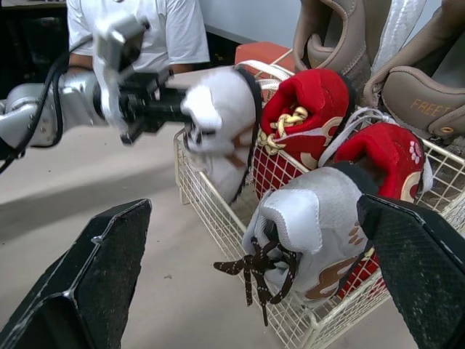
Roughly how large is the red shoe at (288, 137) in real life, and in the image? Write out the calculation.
True size ~ 14.2 cm
Edge pixels: (255, 190), (332, 71)
Apparent size = sqrt((332 - 255)**2 + (190 - 71)**2) = 142 px
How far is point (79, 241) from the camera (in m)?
0.068
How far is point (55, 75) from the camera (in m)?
0.283
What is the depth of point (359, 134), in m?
0.200
